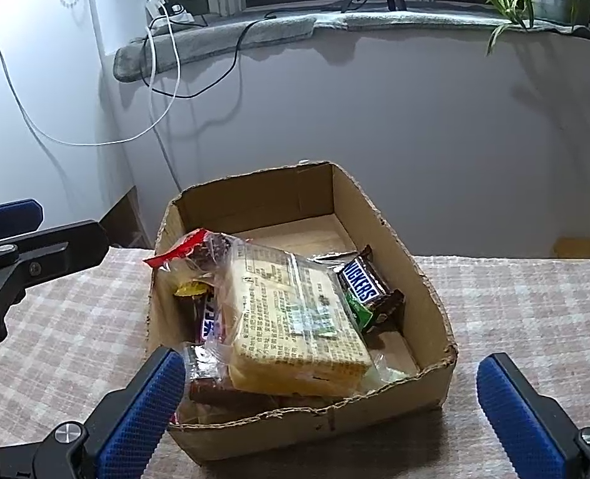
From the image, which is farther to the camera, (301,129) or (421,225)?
(421,225)

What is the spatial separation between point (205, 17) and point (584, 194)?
1.263 m

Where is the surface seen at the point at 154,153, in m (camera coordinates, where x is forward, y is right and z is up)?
(0.789, -0.309, 0.186)

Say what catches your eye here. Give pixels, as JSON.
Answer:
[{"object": "sill before dark windows", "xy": [440, 19]}]

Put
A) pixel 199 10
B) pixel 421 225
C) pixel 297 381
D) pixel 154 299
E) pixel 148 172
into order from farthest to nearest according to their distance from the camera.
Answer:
1. pixel 199 10
2. pixel 148 172
3. pixel 421 225
4. pixel 154 299
5. pixel 297 381

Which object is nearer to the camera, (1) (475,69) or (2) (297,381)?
(2) (297,381)

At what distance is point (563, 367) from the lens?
21.6 cm

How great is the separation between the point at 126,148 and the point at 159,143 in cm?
9.2

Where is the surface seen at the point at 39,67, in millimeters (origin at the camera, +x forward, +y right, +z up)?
(518, -457, 300)

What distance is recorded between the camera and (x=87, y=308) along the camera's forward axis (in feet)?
1.092

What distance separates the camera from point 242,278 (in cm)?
23.9

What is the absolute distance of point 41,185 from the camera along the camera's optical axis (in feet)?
1.870

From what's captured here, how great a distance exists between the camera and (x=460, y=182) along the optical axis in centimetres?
67.5

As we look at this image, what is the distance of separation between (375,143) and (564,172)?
38.2 cm

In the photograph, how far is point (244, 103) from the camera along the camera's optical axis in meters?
0.683

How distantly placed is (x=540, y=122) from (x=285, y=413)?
2.184ft

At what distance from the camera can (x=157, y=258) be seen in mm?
268

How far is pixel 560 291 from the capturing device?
0.891ft
